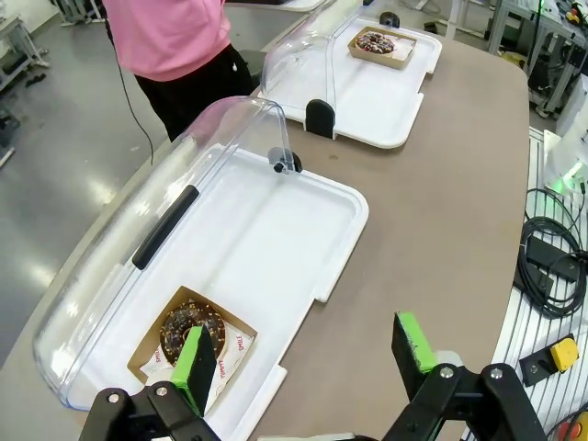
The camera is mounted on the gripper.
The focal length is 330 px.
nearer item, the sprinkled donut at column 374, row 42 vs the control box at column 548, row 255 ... the control box
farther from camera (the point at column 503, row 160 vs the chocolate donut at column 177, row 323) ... the point at column 503, row 160
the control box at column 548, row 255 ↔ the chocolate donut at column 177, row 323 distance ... 732 mm
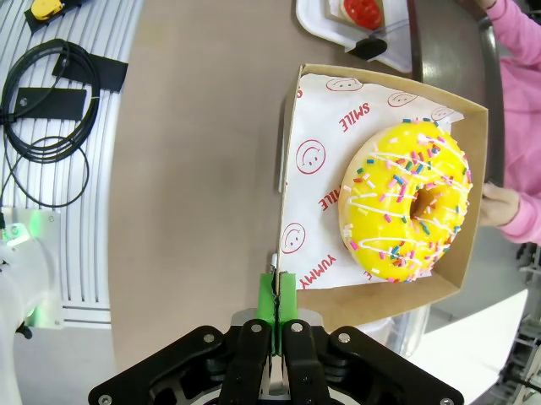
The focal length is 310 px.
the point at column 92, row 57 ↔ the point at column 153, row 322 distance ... 491 mm
